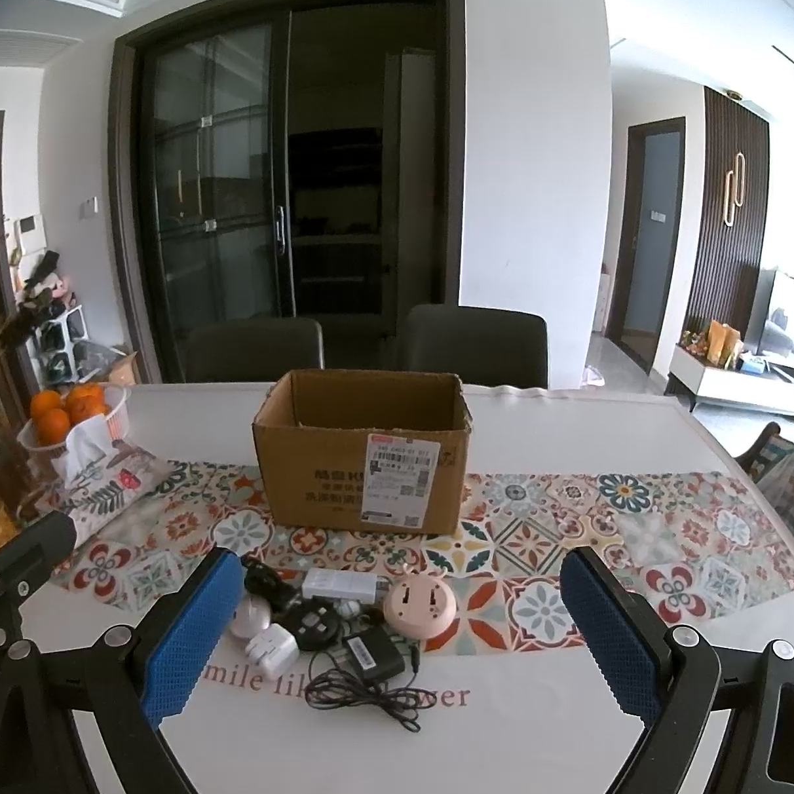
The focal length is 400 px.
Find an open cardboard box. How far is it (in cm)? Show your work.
Location: (361, 468)
Opposite edges: (254, 447), (468, 456)
Size in the image = √((468 - 254)² + (456 - 447)²) = 214 px
Actual size ≈ 23.6 cm
Distance = focal length · actual size / size in the image = 400 · 23.6 / 214 = 44.1 cm
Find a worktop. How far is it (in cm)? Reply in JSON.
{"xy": [525, 759], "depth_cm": 25.9}
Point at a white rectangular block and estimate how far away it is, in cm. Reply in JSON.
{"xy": [340, 582], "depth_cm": 40.5}
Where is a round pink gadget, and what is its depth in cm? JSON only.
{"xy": [419, 605], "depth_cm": 37.1}
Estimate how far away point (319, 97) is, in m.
1.258
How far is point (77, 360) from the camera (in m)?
1.543
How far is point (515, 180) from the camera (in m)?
1.282
